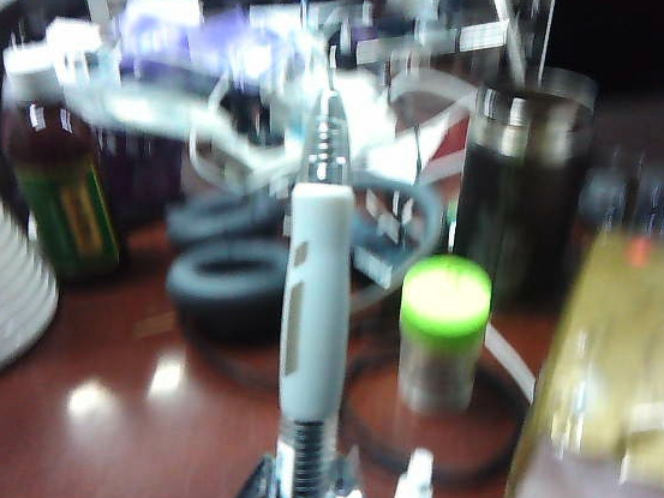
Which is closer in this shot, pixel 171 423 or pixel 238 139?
pixel 171 423

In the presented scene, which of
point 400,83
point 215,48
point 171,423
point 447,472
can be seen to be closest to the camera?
point 447,472

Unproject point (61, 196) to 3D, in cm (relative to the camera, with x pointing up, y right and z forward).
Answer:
(3.8, -19.6, 40.7)

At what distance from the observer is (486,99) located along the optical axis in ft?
1.180

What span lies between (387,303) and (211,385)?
13.7 centimetres

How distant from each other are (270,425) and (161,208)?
0.287 m

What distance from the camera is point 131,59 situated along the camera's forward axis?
31.10 inches

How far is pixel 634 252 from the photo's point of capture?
31.4 centimetres

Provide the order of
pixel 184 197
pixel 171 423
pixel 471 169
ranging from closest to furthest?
pixel 171 423 < pixel 471 169 < pixel 184 197

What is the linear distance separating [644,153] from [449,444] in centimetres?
29.4

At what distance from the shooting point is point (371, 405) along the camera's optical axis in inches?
13.58

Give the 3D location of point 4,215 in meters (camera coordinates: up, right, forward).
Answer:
(0.024, -0.232, 0.397)

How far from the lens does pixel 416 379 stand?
0.327m

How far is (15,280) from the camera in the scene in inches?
15.40

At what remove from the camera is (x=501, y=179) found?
0.354 meters

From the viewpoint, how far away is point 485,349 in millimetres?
381

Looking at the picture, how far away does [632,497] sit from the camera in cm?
21.3

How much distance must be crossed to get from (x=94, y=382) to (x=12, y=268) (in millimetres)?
101

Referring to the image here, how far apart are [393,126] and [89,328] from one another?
0.425m

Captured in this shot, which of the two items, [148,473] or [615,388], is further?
[148,473]

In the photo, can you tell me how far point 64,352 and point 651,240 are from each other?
1.298 ft

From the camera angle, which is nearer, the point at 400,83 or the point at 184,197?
the point at 184,197

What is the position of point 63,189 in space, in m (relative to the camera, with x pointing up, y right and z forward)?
(0.043, -0.194, 0.405)
